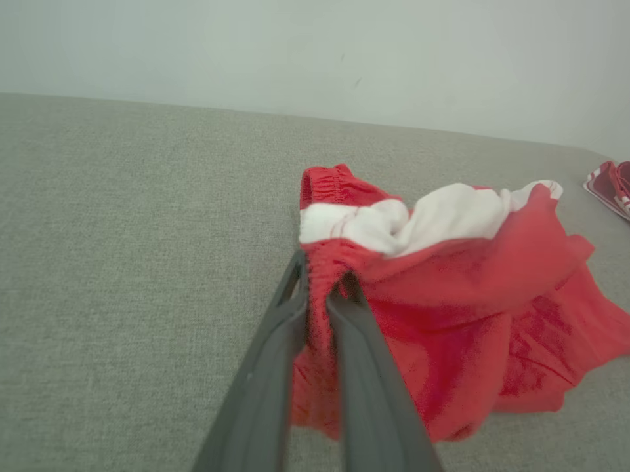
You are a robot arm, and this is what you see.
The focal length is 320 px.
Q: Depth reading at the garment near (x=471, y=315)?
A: 13.6 centimeters
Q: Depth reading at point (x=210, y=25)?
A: 45.3 centimeters
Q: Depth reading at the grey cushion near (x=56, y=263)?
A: 18.1 centimeters
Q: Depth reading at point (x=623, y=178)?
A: 34.4 centimeters
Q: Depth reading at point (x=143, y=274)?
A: 18.6 centimeters
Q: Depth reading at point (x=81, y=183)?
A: 23.1 centimeters
